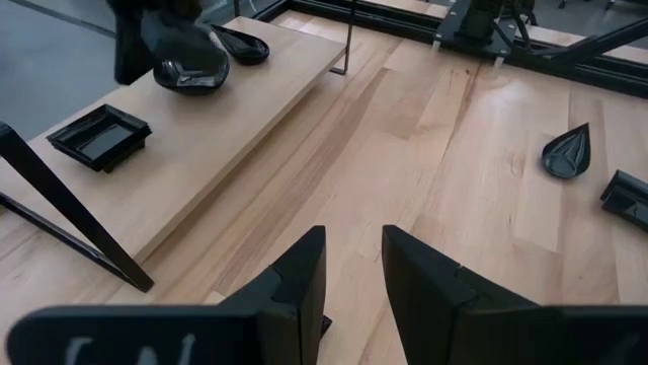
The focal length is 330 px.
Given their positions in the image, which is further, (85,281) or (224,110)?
(224,110)

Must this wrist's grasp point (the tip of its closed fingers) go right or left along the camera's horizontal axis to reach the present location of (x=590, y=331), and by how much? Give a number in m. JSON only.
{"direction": "right", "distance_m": 0.018}

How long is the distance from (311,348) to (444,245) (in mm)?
274

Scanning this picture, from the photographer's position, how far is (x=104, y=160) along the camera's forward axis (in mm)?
293

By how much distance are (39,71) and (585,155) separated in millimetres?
2746

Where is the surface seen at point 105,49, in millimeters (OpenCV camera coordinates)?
(-1506, -928, 2212)

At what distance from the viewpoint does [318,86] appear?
48.8 cm

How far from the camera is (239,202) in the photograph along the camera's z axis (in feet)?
1.13

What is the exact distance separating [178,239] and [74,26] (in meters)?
3.00

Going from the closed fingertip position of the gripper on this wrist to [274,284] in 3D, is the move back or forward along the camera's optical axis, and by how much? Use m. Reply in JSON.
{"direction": "back", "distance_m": 0.043}

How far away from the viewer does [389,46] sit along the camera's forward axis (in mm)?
578

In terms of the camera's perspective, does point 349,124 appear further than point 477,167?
Yes

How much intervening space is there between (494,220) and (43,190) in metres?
0.37

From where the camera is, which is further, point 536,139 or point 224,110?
point 536,139

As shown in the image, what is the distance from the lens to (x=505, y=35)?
0.54 metres

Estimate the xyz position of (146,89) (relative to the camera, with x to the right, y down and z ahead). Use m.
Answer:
(-0.216, -0.115, 0.391)

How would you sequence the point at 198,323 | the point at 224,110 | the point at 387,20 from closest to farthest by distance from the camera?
the point at 198,323 < the point at 224,110 < the point at 387,20

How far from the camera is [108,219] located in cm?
27.1

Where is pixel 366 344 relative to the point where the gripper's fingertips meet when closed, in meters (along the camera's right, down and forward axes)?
(0.021, 0.107, 0.149)

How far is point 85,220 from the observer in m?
0.20

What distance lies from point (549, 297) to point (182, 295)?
32.1 centimetres

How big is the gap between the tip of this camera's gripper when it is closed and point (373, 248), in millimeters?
212

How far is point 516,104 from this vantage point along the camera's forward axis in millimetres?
477

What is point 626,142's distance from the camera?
16.97 inches

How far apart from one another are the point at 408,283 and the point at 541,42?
655 millimetres

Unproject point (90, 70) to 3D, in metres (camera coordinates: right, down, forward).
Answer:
(-1.487, -0.723, 2.043)

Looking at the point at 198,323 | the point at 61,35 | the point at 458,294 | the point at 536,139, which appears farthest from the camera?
the point at 61,35
